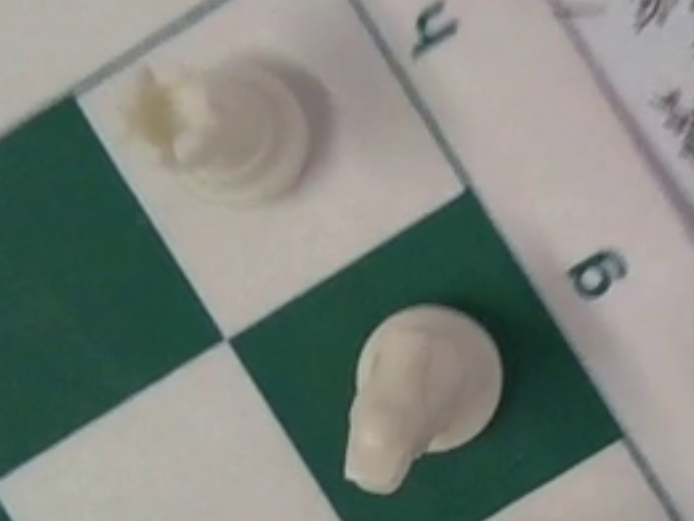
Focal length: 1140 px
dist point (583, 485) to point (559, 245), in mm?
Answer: 31 millimeters
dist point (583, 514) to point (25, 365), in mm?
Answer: 75 millimeters
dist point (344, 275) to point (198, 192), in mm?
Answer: 21 millimeters
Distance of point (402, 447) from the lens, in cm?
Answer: 12.4 centimeters
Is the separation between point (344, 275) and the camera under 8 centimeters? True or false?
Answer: False
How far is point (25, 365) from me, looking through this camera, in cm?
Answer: 16.1 centimeters
